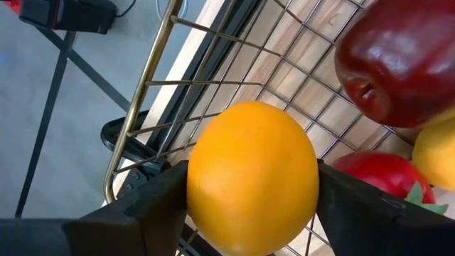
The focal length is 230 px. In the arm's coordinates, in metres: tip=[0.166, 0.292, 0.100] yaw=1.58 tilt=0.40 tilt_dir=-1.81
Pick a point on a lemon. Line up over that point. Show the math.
Lemon: pixel (435, 153)
Spot straight below the gripper: (250, 170)
Error right in the image: about 0.096 m
Error up in the image: about -0.003 m
Image right, in the arm's axes = (cos(yaw), sin(yaw)) = (cos(1.58), sin(1.58)) = (-0.009, 1.000)
Image up, in the arm's axes = (-sin(yaw), cos(yaw)) = (-1.000, -0.009)
Move = error right * image right + error up * image up = 0.096 * (-0.009, 1.000) + (-0.003) * (-1.000, -0.009) = (0.002, 0.096) m
New position = tip + move = (0.166, 0.292) + (0.002, 0.096) = (0.168, 0.388) m
Distance to move = sqrt(0.002^2 + 0.096^2) = 0.096 m
Lined up before moving (within 0.02 m)? 0.096 >= 0.02, so no
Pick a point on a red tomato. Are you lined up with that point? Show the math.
Red tomato: pixel (377, 174)
Spot straight below the gripper: (250, 170)
Error right in the image: about 0.065 m
Error up in the image: about -0.017 m
Image right, in the arm's axes = (cos(yaw), sin(yaw)) = (cos(1.58), sin(1.58)) = (-0.009, 1.000)
Image up, in the arm's axes = (-sin(yaw), cos(yaw)) = (-1.000, -0.009)
Move = error right * image right + error up * image up = 0.065 * (-0.009, 1.000) + (-0.017) * (-1.000, -0.009) = (0.016, 0.065) m
New position = tip + move = (0.166, 0.292) + (0.016, 0.065) = (0.182, 0.357) m
Distance to move = sqrt(0.016^2 + 0.065^2) = 0.067 m
Lined up (within 0.02 m)? 0.067 >= 0.02, so no
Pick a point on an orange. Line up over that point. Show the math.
Orange: pixel (252, 178)
Spot straight below the gripper: (250, 170)
Error right in the image: about 0.010 m
Error up in the image: about 0.011 m (measured parallel to the ground, though from here the point appears below the landing spot)
Image right, in the arm's axes = (cos(yaw), sin(yaw)) = (cos(1.58), sin(1.58)) = (-0.009, 1.000)
Image up, in the arm's axes = (-sin(yaw), cos(yaw)) = (-1.000, -0.009)
Move = error right * image right + error up * image up = 0.010 * (-0.009, 1.000) + 0.011 * (-1.000, -0.009) = (-0.011, 0.010) m
New position = tip + move = (0.166, 0.292) + (-0.011, 0.010) = (0.155, 0.302) m
Distance to move = sqrt((-0.011)^2 + 0.010^2) = 0.015 m
Lined up before moving (within 0.02 m)? 0.015 < 0.02, so yes
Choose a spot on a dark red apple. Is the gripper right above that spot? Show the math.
Dark red apple: pixel (402, 57)
Spot straight below the gripper: (250, 170)
Error right in the image: about 0.061 m
Error up in the image: about 0.051 m
Image right, in the arm's axes = (cos(yaw), sin(yaw)) = (cos(1.58), sin(1.58)) = (-0.009, 1.000)
Image up, in the arm's axes = (-sin(yaw), cos(yaw)) = (-1.000, -0.009)
Move = error right * image right + error up * image up = 0.061 * (-0.009, 1.000) + 0.051 * (-1.000, -0.009) = (-0.052, 0.061) m
New position = tip + move = (0.166, 0.292) + (-0.052, 0.061) = (0.114, 0.353) m
Distance to move = sqrt((-0.052)^2 + 0.061^2) = 0.080 m
Lined up (within 0.02 m)? 0.080 >= 0.02, so no
